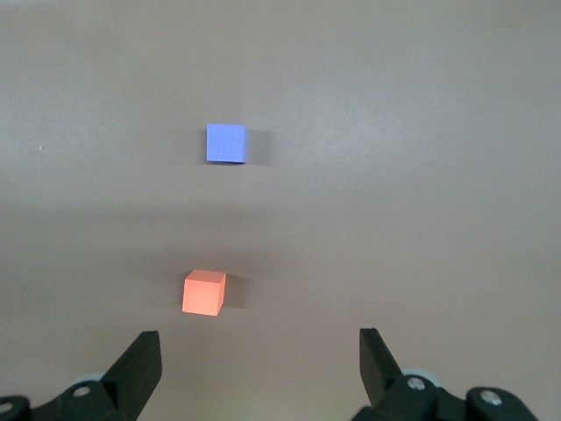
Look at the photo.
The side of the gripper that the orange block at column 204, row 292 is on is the left.
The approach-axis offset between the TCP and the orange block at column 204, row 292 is forty-one centimetres.
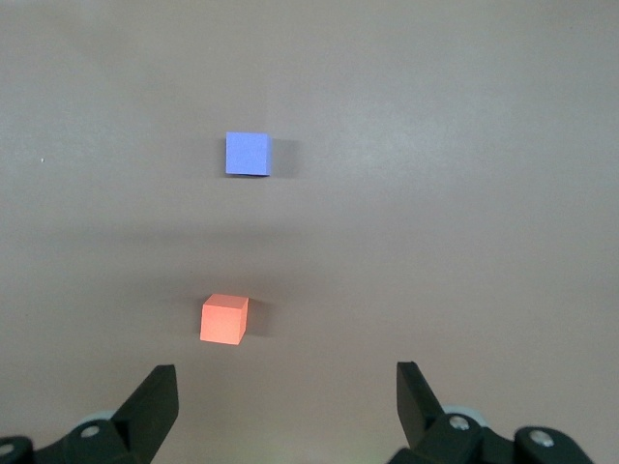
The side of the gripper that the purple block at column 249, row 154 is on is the left.
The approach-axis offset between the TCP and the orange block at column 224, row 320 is forty-one centimetres.
